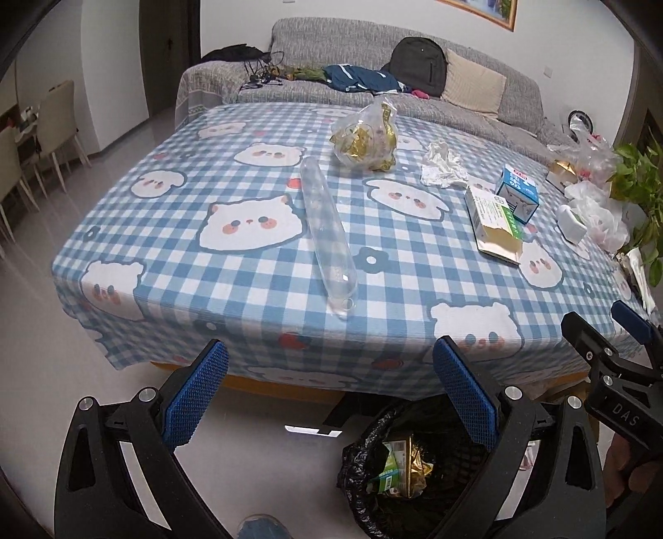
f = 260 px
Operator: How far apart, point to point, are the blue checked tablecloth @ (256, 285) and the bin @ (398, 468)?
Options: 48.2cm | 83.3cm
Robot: 48.2cm
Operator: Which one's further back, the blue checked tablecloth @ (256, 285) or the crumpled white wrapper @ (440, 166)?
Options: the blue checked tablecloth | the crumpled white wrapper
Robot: the crumpled white wrapper
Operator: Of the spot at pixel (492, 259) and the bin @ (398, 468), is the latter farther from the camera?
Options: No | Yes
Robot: Yes
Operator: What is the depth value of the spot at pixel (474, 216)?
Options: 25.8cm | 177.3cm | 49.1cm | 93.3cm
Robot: 25.8cm
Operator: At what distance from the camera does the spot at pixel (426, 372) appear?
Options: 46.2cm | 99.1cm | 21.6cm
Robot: 21.6cm
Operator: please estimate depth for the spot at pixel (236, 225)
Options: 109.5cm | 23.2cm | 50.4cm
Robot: 23.2cm
